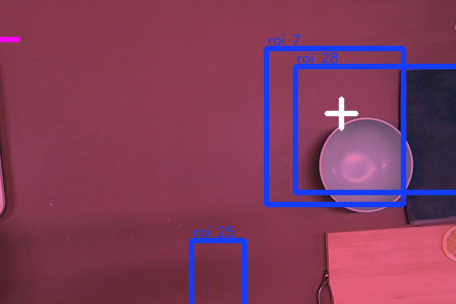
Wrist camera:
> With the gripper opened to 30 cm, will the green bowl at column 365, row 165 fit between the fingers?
Yes
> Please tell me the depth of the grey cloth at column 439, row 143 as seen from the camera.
Approximately 57.9 cm.
